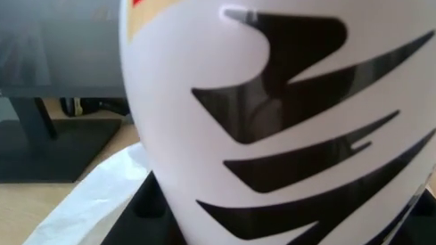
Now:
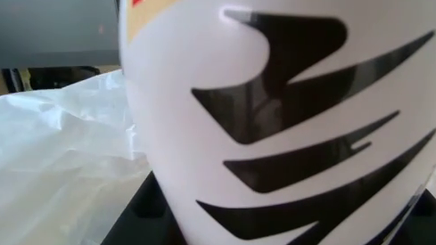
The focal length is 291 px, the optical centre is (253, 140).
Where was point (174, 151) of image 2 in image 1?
on the gripper
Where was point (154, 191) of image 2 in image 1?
on the gripper
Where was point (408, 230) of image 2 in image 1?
on the gripper
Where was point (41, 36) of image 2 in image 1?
[108, 80]
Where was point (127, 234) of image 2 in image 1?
on the gripper
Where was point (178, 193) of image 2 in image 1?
on the gripper
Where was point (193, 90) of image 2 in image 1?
on the gripper
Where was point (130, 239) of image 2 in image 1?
on the gripper
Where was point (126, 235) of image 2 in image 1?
on the gripper
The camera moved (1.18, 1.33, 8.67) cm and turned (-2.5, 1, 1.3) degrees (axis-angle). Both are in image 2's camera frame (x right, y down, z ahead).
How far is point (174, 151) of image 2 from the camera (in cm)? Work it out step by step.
Match in image 1: it moves with the camera, so can't triangulate
Depth by eye ≈ 5.9 cm
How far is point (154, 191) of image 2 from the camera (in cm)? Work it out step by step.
Match in image 1: it moves with the camera, so can't triangulate
Depth by eye ≈ 9.0 cm
